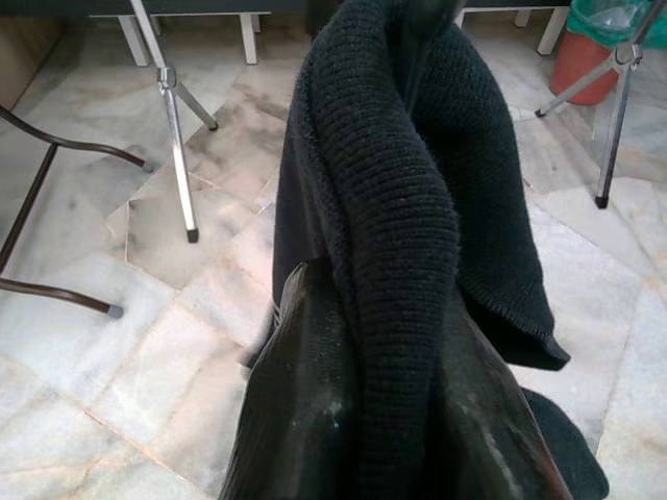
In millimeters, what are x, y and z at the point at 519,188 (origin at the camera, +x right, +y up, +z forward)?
(43, 15, 98)

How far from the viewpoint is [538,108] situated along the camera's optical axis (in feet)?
4.36

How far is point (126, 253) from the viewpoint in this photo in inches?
38.13

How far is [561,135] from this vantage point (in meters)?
1.27

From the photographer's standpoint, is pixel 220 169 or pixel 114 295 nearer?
pixel 114 295

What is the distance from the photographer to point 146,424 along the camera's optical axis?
2.499ft

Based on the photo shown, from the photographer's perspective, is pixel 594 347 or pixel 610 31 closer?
pixel 594 347

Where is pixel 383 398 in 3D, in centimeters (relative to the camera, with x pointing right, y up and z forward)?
(0.6, -2.0, 5.5)

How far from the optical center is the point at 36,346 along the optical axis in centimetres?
83.5

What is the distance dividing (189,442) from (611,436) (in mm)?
776

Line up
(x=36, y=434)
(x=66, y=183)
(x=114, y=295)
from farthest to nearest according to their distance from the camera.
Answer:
1. (x=66, y=183)
2. (x=114, y=295)
3. (x=36, y=434)

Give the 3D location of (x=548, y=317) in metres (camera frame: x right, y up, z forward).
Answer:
(0.055, -0.018, 0.110)

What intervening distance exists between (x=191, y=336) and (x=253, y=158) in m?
0.55

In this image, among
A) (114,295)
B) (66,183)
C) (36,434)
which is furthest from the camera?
(66,183)

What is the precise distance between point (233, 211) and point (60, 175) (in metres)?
0.50

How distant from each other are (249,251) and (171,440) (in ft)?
1.37

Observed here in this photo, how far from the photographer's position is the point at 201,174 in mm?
1139

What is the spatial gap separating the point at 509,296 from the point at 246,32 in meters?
1.51

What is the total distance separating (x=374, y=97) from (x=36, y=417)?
0.95 metres

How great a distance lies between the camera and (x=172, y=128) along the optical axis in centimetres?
91.0

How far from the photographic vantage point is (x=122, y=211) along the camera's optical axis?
1.05m

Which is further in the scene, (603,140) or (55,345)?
(603,140)

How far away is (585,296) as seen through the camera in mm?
935
